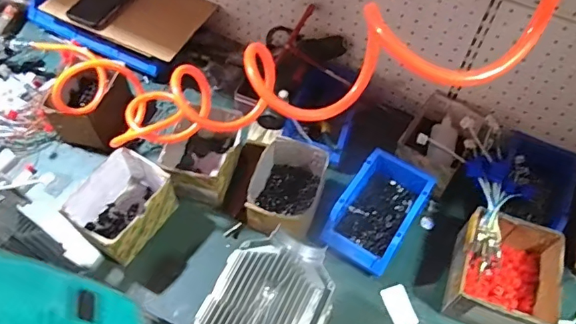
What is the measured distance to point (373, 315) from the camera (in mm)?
750

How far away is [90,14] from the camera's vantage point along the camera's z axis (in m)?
0.998

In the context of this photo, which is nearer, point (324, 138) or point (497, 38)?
point (497, 38)

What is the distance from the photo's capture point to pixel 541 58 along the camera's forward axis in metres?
0.724

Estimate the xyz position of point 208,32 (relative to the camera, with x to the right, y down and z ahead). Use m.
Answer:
(-0.172, -0.281, 1.044)

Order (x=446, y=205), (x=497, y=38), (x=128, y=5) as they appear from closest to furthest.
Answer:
(x=497, y=38)
(x=446, y=205)
(x=128, y=5)

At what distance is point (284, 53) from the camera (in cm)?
87.0

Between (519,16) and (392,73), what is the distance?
25.1 cm

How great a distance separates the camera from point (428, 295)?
30.61 inches

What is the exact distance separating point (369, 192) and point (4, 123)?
696mm

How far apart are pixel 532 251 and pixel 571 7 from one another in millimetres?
374

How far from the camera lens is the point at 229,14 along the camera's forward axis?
1.004 metres

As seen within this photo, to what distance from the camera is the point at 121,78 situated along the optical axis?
0.893 metres

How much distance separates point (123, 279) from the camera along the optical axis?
78.1 centimetres

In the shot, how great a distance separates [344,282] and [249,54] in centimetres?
41.4

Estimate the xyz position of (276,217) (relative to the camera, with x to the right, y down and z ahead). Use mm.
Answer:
(-18, 87, 755)

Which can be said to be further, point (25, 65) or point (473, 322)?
point (25, 65)

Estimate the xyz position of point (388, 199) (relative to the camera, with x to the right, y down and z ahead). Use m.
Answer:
(0.174, 0.065, 0.840)

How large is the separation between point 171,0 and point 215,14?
97 millimetres

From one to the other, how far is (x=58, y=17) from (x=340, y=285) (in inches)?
30.62

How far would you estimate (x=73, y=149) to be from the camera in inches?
35.98

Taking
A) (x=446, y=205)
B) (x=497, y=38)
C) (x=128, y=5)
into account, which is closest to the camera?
(x=497, y=38)

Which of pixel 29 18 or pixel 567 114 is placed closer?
pixel 567 114
